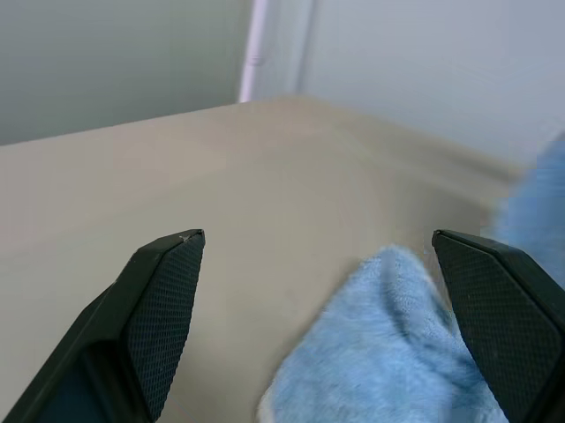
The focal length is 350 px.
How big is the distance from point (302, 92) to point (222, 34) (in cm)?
24.0

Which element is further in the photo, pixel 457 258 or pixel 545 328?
pixel 457 258

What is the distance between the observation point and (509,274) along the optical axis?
7.0 cm

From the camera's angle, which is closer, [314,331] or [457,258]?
[457,258]

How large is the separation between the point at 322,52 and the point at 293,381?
800 millimetres

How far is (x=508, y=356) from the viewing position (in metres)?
0.069

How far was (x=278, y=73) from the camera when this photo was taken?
88.6 centimetres

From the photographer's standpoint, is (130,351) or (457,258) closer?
(130,351)

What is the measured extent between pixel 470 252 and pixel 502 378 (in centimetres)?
2.8

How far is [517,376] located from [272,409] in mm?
143

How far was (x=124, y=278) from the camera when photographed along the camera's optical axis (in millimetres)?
69

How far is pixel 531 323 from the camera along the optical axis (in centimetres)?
6.4

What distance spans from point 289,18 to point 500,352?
35.86 inches

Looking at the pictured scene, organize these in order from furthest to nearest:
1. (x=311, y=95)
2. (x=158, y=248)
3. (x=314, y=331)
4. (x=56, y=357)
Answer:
(x=311, y=95), (x=314, y=331), (x=158, y=248), (x=56, y=357)

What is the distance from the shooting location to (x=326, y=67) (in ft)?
2.740

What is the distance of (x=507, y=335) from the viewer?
2.76 inches

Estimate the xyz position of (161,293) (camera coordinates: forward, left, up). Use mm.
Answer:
(71, 25, -16)

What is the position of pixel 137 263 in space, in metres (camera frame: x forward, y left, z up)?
(0.074, 0.031, -0.011)

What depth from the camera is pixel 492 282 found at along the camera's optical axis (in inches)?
2.96

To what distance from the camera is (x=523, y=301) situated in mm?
66

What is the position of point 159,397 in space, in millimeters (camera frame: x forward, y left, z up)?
(70, 25, -38)

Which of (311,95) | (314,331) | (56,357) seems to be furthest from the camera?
(311,95)
